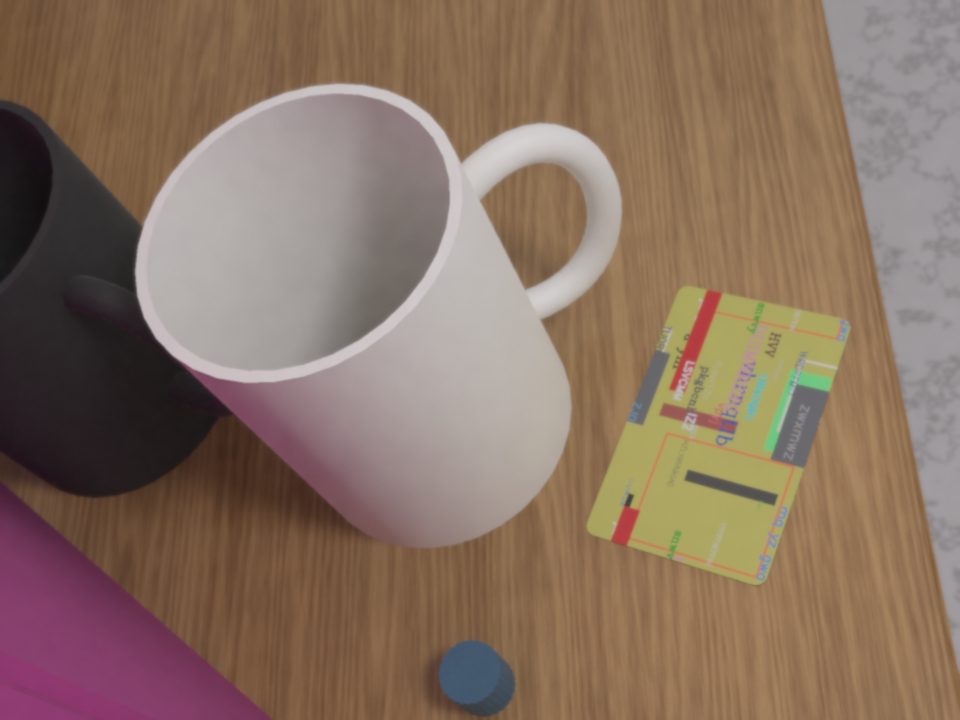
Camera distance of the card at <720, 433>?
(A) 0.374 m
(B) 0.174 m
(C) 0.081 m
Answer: (A) 0.374 m
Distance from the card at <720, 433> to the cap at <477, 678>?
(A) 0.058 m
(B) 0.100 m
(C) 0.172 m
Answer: (B) 0.100 m
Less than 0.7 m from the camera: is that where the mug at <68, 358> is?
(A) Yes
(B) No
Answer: (A) Yes
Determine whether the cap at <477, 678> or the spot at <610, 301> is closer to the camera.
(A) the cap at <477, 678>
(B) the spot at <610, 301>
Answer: (A) the cap at <477, 678>
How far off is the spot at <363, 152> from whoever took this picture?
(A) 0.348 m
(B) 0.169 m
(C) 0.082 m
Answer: (A) 0.348 m
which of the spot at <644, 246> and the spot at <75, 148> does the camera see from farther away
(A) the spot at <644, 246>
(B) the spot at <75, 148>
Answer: (B) the spot at <75, 148>
